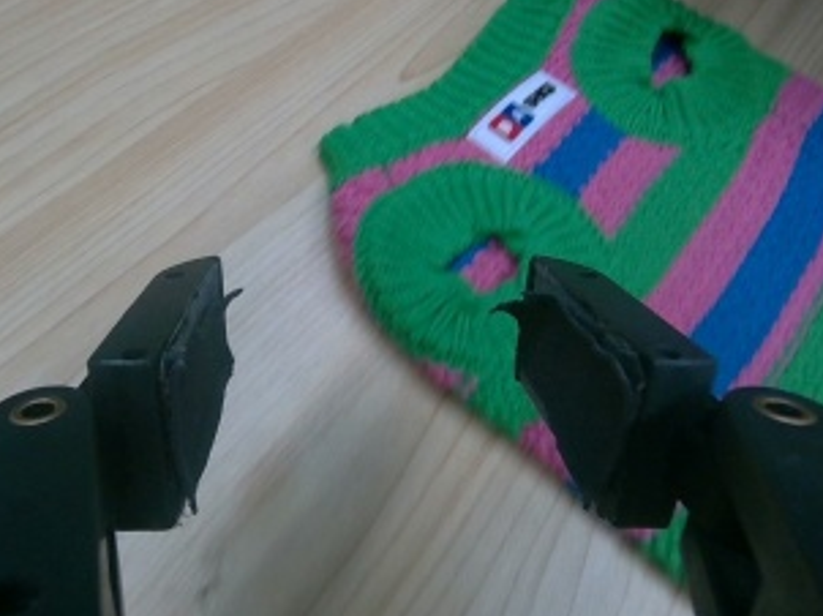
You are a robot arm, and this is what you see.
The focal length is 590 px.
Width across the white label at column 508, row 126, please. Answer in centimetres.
1.4 cm
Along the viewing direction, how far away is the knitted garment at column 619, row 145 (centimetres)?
17.4 cm
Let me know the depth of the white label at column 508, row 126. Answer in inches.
6.9 in
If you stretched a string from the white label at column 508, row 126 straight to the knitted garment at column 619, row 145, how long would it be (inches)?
1.3 in
